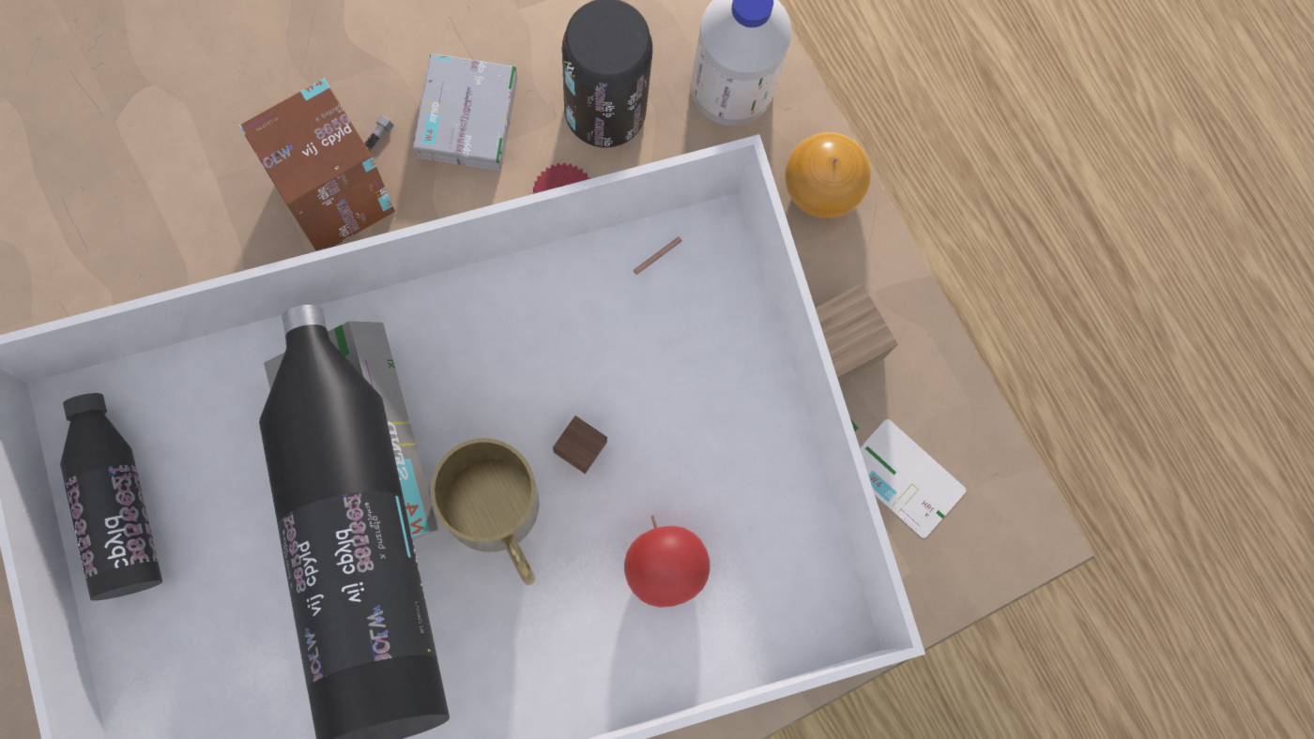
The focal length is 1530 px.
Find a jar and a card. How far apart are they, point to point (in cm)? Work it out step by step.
Jar: pixel (606, 72), depth ≈ 111.9 cm
Card: pixel (909, 478), depth ≈ 122.4 cm
Offset across the image ≈ 38.7 cm
Depth offset = 122.4 - 111.9 = 10.5 cm
Distance = √(offset across the image² + depth offset²) = √(38.7² + 10.5²) = 40.1 cm
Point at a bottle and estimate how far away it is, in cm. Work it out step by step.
Pixel: (347, 545)
Opposite edges: (278, 535), (406, 512)
Apparent size = √((406 - 278)² + (535 - 512)²) = 130 px
True size ≈ 8.6 cm
Depth = focal length · true size / apparent size = 1530 · 8.6 / 130 = 101.2 cm
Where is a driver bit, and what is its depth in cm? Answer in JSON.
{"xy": [657, 255], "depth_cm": 124.4}
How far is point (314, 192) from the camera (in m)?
1.11
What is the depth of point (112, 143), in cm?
124.9
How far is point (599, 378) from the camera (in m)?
1.23
